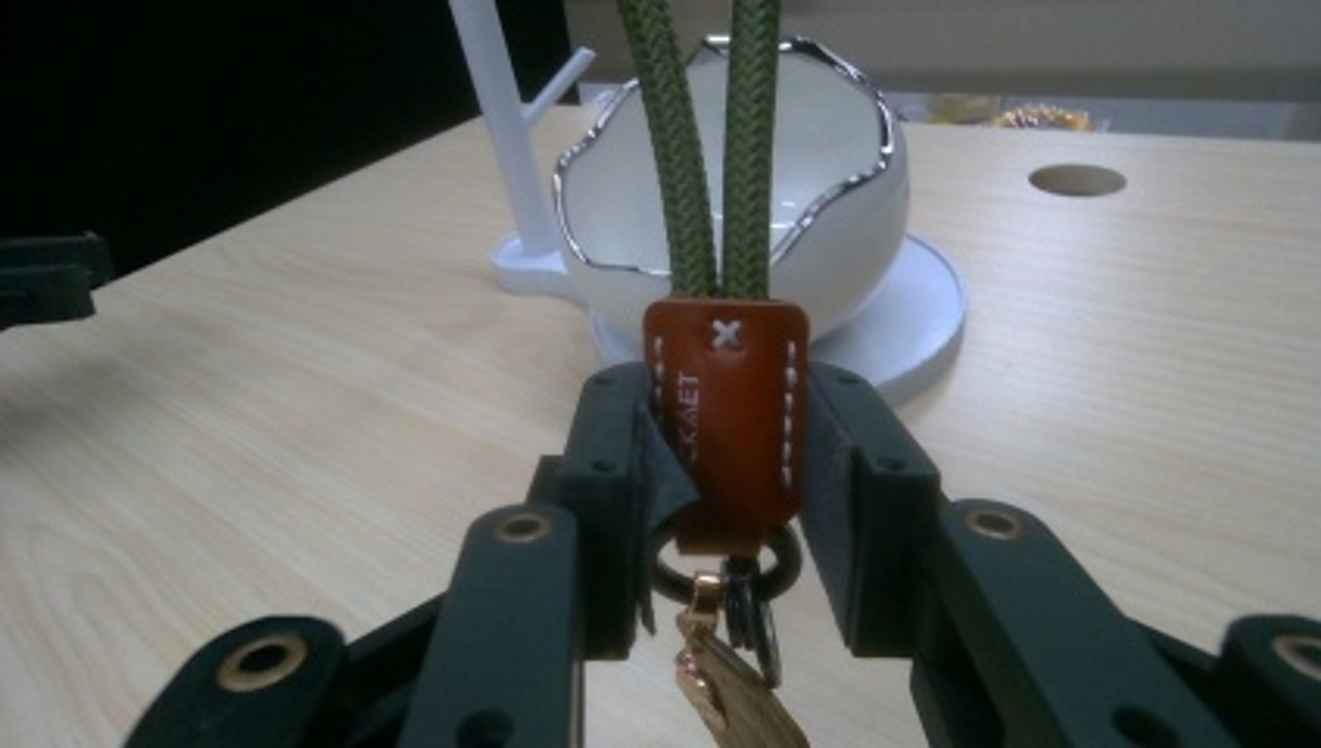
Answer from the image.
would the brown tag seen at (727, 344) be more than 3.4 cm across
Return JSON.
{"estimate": false}
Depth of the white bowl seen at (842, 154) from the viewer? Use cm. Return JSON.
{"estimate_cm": 26.5}
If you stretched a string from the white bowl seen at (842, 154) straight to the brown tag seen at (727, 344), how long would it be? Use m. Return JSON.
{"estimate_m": 0.213}
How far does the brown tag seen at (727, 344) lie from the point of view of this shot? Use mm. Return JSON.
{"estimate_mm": 80}
